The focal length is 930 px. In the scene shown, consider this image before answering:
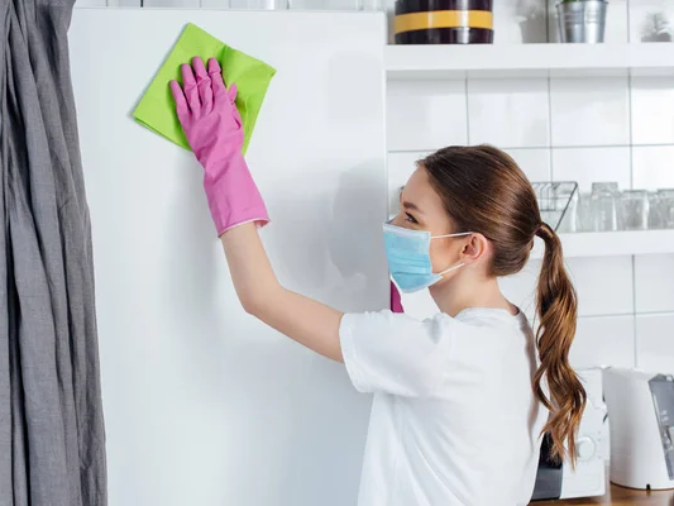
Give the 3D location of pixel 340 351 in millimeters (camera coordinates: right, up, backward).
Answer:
(5, -133, -1269)

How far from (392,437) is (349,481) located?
0.39 ft

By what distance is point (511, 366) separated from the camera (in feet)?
4.40

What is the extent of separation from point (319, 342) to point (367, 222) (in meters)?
0.21

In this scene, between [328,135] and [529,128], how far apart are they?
97 cm

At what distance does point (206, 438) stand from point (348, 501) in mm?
235

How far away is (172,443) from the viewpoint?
134cm

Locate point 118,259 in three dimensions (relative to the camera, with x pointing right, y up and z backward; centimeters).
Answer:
(-31, -1, -130)

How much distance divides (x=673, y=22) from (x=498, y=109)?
1.56ft

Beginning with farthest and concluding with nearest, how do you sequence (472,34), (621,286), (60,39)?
(621,286) → (472,34) → (60,39)

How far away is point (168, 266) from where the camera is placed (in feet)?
4.30

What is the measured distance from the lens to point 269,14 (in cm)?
130

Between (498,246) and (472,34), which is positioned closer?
(498,246)

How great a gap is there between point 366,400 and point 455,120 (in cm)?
93

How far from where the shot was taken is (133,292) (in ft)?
4.30

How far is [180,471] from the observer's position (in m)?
1.34

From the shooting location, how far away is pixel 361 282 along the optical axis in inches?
54.1

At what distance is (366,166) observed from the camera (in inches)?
53.3

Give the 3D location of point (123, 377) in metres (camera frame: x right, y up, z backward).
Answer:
(-0.30, -0.18, -1.32)

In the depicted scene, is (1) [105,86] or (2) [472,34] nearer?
(1) [105,86]

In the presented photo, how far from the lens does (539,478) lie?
192cm

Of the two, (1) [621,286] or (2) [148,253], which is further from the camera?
(1) [621,286]

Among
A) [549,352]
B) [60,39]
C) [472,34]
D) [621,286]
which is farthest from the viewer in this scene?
[621,286]
